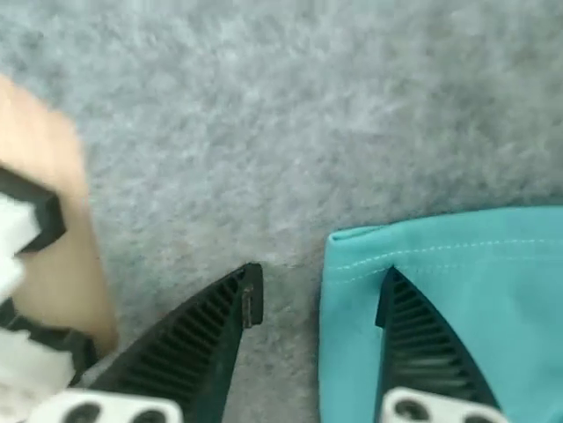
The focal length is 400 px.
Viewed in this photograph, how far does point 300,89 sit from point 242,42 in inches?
0.73

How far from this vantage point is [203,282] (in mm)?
129

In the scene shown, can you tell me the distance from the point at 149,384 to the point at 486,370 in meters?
0.12

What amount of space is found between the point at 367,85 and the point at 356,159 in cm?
2.0

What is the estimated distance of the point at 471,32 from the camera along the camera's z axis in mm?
100

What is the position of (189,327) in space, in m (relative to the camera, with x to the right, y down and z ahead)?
(-0.025, 0.029, 0.100)

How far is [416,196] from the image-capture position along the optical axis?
0.12 metres

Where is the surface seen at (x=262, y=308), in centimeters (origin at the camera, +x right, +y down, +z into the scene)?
(-0.9, 3.2, 12.9)

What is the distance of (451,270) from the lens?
0.12 meters

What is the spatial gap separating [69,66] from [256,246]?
70 millimetres

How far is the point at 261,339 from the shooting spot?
5.47 inches

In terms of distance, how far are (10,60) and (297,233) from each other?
9.0 centimetres

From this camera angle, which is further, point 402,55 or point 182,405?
point 402,55

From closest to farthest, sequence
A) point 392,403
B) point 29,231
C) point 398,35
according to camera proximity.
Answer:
point 392,403, point 398,35, point 29,231

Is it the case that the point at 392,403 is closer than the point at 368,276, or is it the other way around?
the point at 392,403

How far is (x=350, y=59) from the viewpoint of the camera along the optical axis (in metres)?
0.10

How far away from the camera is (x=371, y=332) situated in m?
0.13

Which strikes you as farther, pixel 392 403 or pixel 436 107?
pixel 436 107

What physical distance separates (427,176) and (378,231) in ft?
0.07

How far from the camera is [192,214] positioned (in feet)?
0.39

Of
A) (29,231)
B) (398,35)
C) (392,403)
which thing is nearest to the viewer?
(392,403)

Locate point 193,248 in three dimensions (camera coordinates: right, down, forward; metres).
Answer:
(-0.030, 0.011, 0.124)

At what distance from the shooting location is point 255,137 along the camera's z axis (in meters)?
0.11
